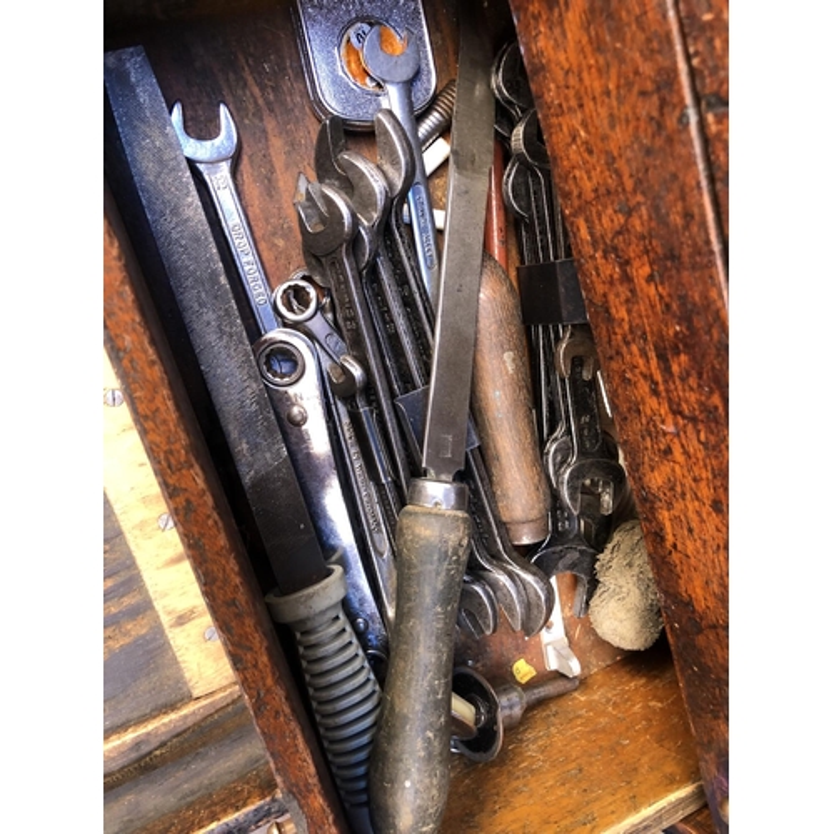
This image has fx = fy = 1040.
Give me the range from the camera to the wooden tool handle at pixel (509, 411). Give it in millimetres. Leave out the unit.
412
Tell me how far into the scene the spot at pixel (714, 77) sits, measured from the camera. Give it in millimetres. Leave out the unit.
309
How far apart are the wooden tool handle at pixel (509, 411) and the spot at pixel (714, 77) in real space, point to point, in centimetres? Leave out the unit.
15.2
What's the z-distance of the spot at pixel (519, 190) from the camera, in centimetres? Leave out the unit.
42.2
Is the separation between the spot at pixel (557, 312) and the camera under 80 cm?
Yes.
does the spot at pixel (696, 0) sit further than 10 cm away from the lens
Yes.
